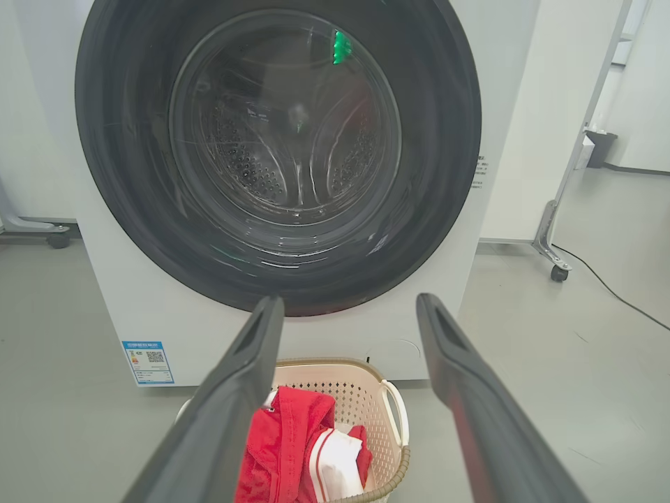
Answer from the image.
What distance separates the spot at pixel x=185, y=298 from the spot at pixel x=349, y=388, in metres?
=> 0.281 metres.
Which is closest to the camera between the spot at pixel x=356, y=461 and the spot at pixel x=349, y=388?
=> The spot at pixel x=356, y=461.
Distance of the spot at pixel x=219, y=330 from the lens, in metres?
=> 0.567 metres.
From where the camera stands, is the spot at pixel x=7, y=69 or the spot at pixel x=185, y=298 closer?
=> The spot at pixel x=185, y=298.
depth from camera for the spot at pixel x=433, y=470
Use metres.
=> 0.546 metres.
Tell me the distance from the viewpoint to the spot at pixel x=444, y=438. Use metres.
=> 0.597 metres.
What distance separates the spot at pixel x=7, y=69 from the spot at pixel x=444, y=438, in metres?
=> 1.276 metres.
